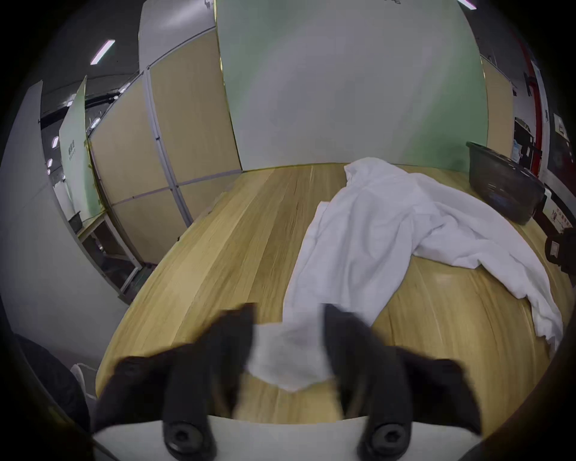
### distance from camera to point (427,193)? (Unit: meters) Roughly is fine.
Approximately 0.31m

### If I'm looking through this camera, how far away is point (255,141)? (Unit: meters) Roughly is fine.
Approximately 0.57m

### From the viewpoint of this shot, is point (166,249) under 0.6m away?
No

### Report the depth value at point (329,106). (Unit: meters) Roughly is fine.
Approximately 0.47m

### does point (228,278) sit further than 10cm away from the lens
Yes

